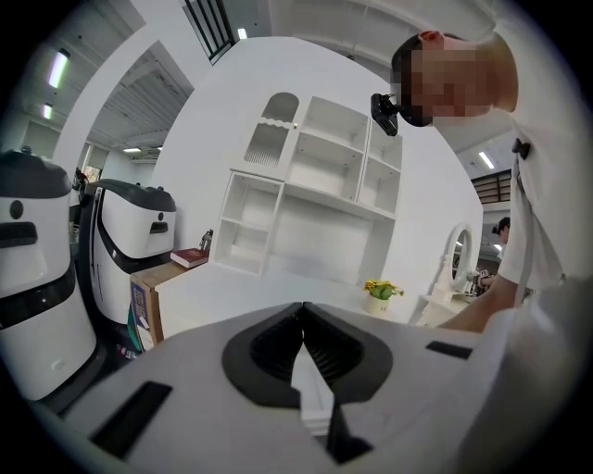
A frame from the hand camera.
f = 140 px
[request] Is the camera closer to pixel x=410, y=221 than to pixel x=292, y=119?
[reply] No.
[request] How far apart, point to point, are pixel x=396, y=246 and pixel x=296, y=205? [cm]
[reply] 86 centimeters.
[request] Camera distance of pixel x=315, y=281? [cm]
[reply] 88 centimeters.
